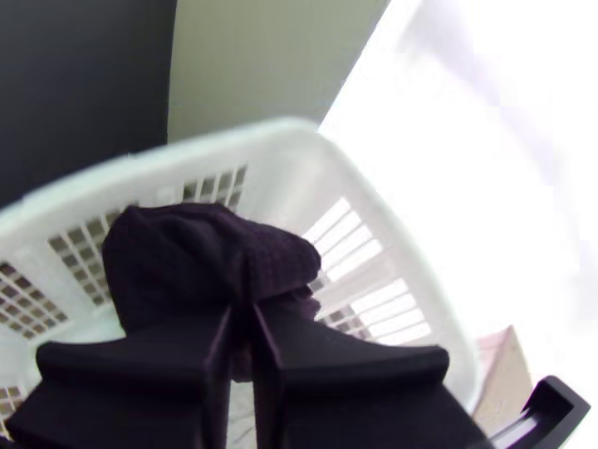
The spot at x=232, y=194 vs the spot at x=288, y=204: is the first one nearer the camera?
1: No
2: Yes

2

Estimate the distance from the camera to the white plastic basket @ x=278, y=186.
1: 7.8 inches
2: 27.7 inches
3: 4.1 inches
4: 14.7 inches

4

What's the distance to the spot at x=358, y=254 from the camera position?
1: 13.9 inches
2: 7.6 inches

1

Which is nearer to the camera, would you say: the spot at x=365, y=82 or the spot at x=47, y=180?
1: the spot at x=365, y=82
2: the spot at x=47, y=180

1

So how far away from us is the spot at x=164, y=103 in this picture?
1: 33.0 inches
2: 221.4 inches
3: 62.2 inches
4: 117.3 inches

1

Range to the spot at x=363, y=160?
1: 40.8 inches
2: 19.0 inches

2

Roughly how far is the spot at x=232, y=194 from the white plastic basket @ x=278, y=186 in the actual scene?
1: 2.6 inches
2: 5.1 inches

1

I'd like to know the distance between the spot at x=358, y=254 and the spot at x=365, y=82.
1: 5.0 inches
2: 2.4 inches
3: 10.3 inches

3

